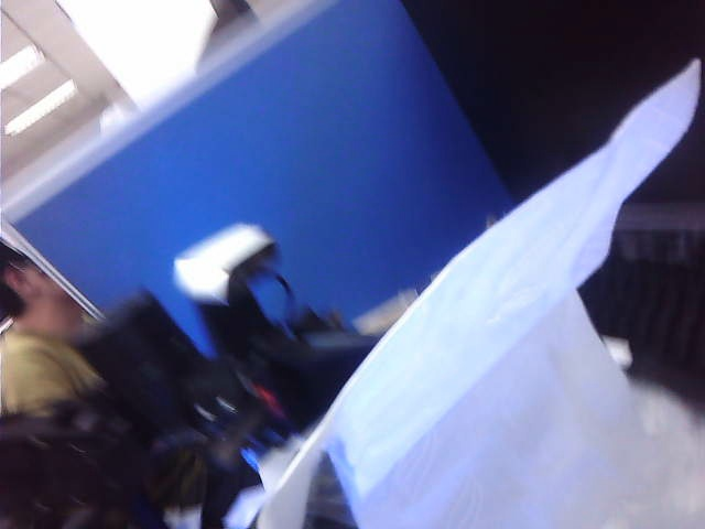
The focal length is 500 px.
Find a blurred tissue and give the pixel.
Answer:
(519,365)

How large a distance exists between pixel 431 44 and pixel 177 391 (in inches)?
13.30

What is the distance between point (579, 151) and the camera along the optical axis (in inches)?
15.33

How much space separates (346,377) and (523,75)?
258 millimetres

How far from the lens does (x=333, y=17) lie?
0.61 m

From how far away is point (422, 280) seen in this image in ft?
2.40

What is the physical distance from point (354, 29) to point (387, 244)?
0.911 feet

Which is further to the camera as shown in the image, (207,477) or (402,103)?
(207,477)

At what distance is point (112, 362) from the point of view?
326 mm

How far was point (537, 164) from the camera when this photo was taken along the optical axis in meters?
0.43

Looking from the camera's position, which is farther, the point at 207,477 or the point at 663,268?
the point at 207,477

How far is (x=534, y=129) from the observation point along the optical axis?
1.335 ft

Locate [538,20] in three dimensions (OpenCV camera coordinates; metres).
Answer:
(0.120, -0.162, 0.337)

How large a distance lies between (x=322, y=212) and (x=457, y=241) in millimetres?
214

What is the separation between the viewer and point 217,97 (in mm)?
583

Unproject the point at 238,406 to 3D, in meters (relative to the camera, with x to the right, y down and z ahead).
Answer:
(-0.072, 0.086, 0.302)

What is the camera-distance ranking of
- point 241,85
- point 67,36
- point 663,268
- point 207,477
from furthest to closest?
point 67,36
point 207,477
point 241,85
point 663,268

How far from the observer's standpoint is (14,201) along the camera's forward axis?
1.772ft
